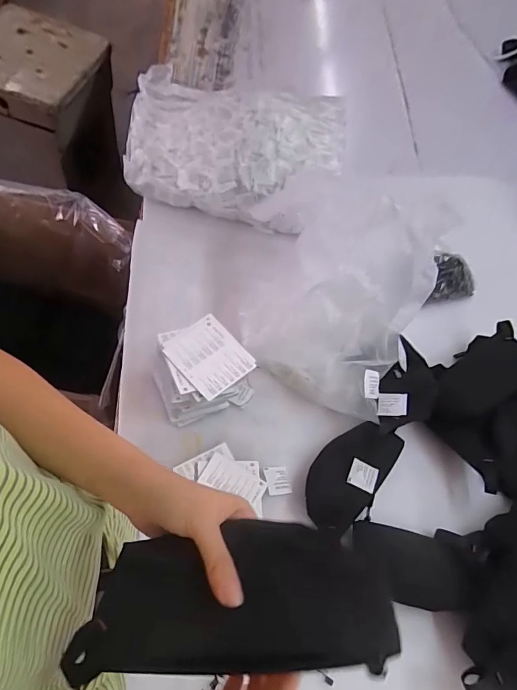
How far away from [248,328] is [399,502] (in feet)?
1.16

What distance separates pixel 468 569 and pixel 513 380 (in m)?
0.31

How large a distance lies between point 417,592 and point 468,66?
4.788ft

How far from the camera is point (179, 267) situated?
81.0 centimetres

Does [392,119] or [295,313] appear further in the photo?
[392,119]

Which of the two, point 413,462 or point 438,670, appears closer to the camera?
point 438,670

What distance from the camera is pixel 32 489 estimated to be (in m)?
0.23

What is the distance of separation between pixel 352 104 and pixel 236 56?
0.48 metres

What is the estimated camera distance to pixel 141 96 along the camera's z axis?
0.93 meters

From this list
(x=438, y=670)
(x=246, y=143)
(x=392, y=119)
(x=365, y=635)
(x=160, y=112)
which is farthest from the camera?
(x=392, y=119)

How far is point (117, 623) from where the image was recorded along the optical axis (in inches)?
9.10

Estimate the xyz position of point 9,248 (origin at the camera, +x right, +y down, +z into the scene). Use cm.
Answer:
(-66.1, -24.1, 111.3)

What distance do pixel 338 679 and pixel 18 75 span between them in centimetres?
184.6

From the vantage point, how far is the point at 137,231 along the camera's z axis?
83.6 centimetres

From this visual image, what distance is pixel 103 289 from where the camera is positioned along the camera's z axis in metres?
1.20

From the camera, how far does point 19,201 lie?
3.425ft

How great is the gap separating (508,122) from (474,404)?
104.8cm

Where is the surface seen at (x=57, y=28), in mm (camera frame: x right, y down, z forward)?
(-683, -1023, 1566)

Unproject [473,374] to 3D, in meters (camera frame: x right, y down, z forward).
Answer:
(0.338, 0.057, 0.705)

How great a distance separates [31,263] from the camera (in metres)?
1.14

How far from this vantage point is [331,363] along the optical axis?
651mm

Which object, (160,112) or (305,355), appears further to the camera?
(160,112)

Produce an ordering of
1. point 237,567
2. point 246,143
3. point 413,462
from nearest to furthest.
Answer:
point 237,567 → point 413,462 → point 246,143
